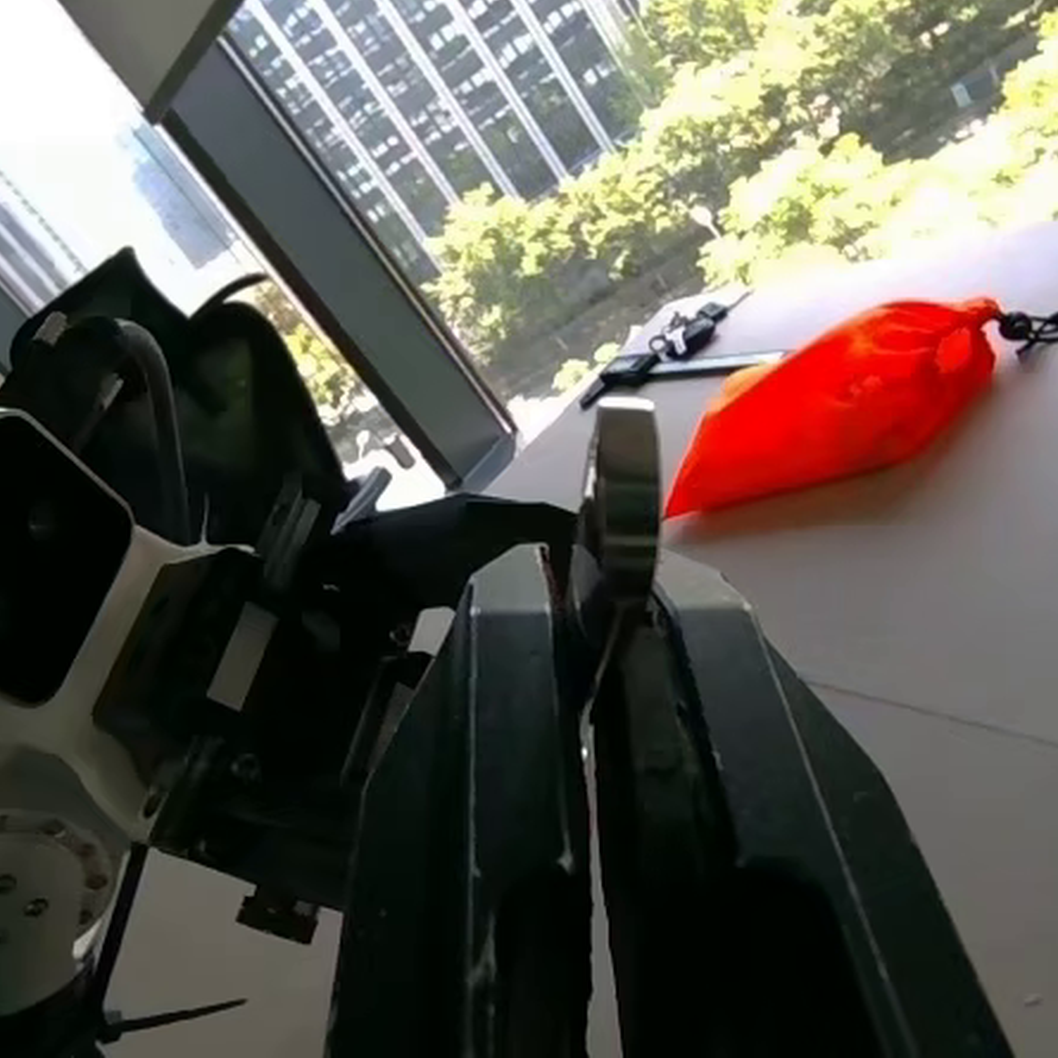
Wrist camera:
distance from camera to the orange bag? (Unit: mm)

Roughly 512 mm.

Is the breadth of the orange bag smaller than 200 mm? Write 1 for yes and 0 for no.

1

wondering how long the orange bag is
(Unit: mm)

Probably 179 mm.

